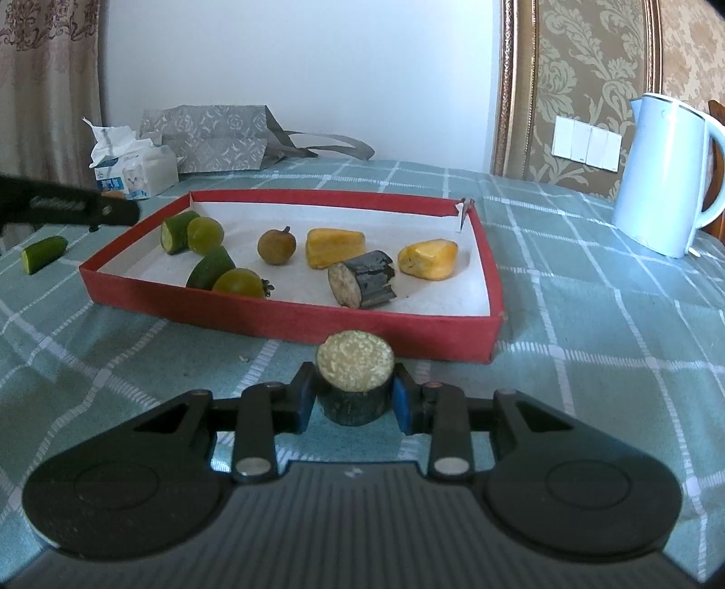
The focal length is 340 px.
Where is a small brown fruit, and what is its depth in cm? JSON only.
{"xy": [275, 246], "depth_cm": 26.5}
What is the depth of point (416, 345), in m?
0.178
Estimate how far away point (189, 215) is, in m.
0.296
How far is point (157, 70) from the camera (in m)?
0.757
